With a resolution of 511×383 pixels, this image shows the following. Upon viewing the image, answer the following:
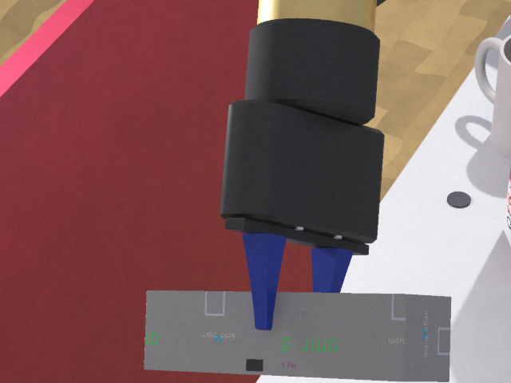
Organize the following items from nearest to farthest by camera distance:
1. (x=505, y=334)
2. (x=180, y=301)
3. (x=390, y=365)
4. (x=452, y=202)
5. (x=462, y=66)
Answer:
(x=390, y=365), (x=180, y=301), (x=505, y=334), (x=452, y=202), (x=462, y=66)

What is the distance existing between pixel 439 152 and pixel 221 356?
0.75 metres

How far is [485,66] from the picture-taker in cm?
182.8

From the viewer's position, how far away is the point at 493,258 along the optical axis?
1704mm

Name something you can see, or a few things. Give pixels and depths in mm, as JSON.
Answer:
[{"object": "coin", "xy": [458, 199], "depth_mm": 1758}, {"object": "box", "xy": [301, 335], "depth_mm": 1064}]

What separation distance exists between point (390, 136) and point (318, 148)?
2.17m

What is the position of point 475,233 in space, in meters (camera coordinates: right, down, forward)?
(0.188, 0.036, 1.728)

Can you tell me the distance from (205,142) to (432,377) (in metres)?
0.94

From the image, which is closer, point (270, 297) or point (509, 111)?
point (270, 297)

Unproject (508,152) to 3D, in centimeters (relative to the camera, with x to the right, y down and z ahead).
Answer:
(22.5, -3.5, 180.0)

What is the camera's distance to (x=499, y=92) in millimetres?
1777

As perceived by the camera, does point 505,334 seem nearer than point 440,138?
Yes

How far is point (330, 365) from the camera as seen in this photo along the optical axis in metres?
1.05

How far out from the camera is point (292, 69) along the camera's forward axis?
1.08m

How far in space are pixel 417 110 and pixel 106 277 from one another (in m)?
1.53

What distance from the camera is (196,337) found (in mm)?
1112

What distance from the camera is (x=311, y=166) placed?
1.08 meters

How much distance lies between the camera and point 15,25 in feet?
11.38
